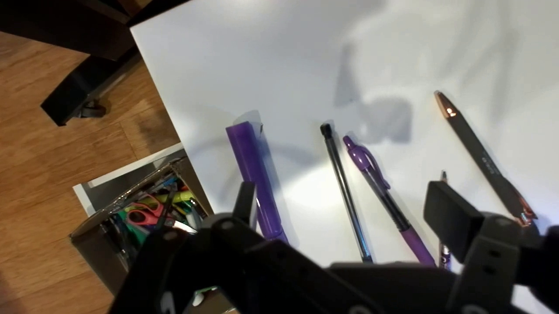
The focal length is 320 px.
What distance is the thin black pencil at column 343, row 182 from the camera at? Use centimeters. Number only.
=> 25.2
Estimate the distance from the camera to point column 394, row 238. Use centimeters. Number only.
=> 26.4
Where along the depth axis is the purple marker at column 257, row 174, counting from the camera? Use centimeters. Number only.
=> 24.3
Tell me the distance between the camera and the dark copper-tipped pen at column 480, row 162. Use centimeters. Number only.
=> 24.6
the depth at point column 37, row 166? Use centimeters. Number only.
=> 108.4
Please give distance of the dark copper-tipped pen at column 480, row 162 from the purple clip pen at column 380, row 191. Use centimeters. Number only.
=> 7.8
Give me the depth of the purple clip pen at column 380, row 191. Use centimeters. Number only.
=> 25.0
